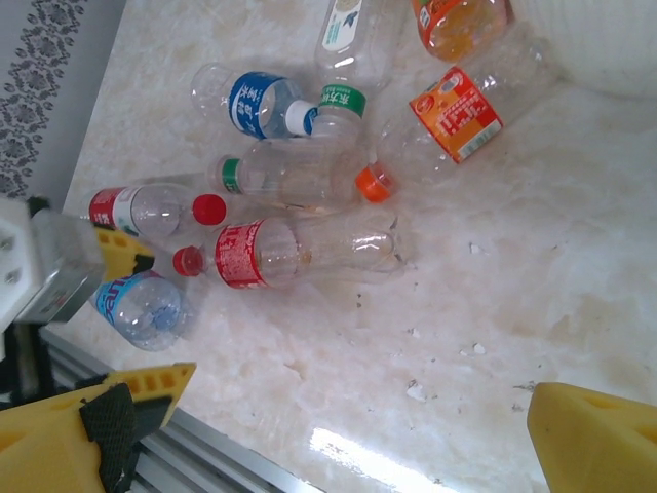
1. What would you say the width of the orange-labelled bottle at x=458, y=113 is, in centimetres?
approximately 5.5 cm
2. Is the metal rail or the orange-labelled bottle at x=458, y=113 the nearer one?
the orange-labelled bottle
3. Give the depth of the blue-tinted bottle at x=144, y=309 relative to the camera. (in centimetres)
approximately 40.0 cm
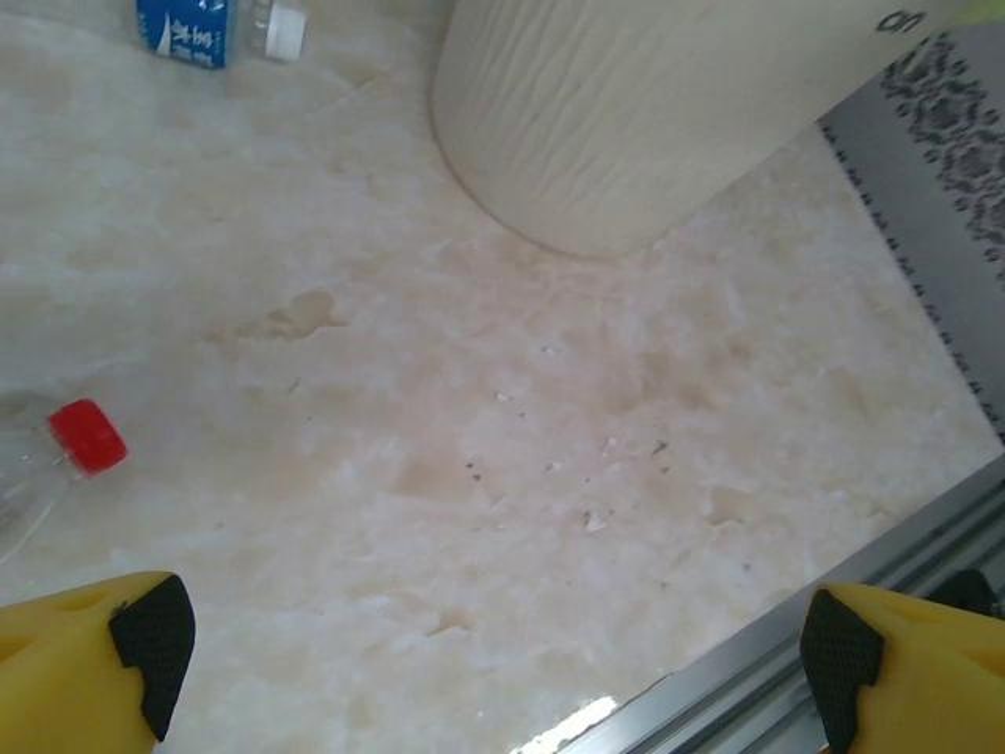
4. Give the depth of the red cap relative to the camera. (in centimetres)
approximately 25.8 cm
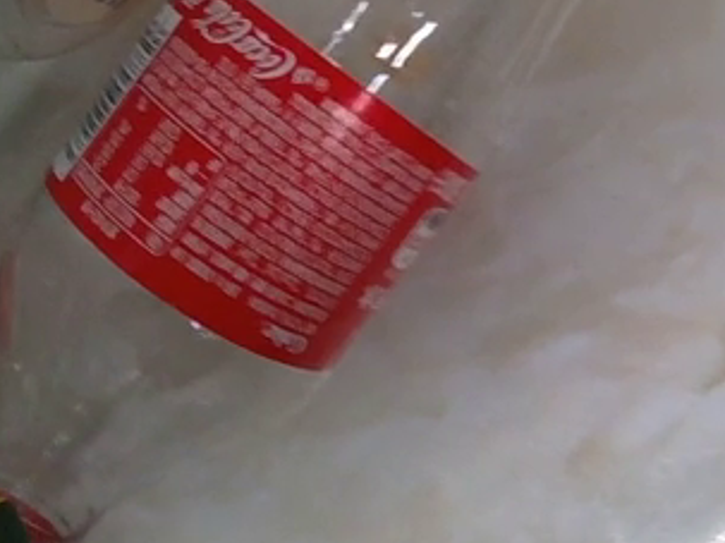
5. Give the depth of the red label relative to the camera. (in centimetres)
approximately 14.4 cm
